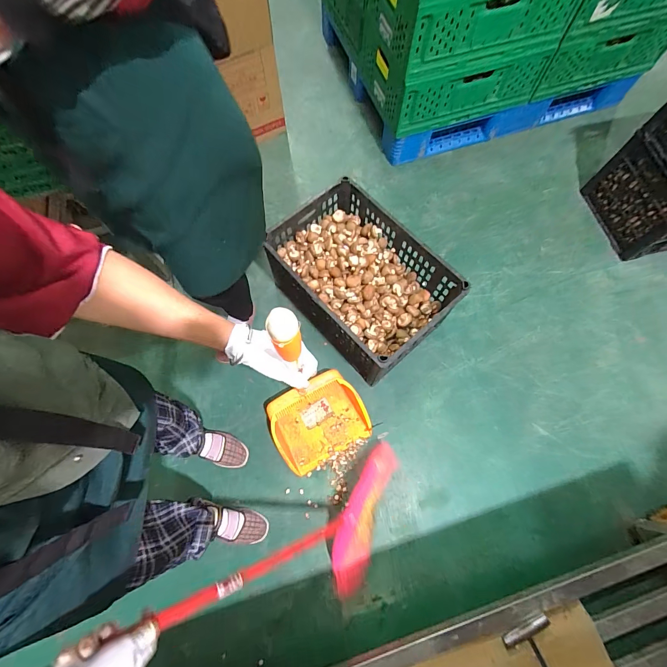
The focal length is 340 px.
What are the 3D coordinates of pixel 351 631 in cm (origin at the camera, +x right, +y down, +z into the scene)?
(4.9, 81.2, 91.5)

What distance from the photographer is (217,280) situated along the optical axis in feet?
2.358

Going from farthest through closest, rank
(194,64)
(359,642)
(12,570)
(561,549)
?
(561,549)
(359,642)
(194,64)
(12,570)

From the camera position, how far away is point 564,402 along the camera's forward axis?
113.9 cm

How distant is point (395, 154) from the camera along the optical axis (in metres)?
1.354

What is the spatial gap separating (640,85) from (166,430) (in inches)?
86.79

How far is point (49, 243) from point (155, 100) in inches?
11.04

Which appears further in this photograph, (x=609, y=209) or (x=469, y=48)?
(x=609, y=209)

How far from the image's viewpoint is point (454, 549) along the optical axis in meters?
1.006

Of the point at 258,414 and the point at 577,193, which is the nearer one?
the point at 258,414

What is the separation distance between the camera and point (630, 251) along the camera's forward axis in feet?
4.080

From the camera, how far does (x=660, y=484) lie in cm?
106.5

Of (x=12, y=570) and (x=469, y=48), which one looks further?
(x=469, y=48)

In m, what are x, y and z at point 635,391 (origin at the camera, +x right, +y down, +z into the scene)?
(1.046, 0.201, 1.161)

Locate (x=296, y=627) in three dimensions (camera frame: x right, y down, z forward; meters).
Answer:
(-0.101, 0.810, 0.925)

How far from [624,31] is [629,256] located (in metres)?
0.778

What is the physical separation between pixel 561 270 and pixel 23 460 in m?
1.553

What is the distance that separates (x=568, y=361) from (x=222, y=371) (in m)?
1.216

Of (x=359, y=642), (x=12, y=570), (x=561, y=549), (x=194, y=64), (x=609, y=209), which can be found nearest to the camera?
(x=12, y=570)

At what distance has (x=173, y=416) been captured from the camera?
2.426 ft

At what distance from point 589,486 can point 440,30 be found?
1499 millimetres

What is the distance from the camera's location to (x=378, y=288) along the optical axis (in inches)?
41.95

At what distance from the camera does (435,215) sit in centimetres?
134.6
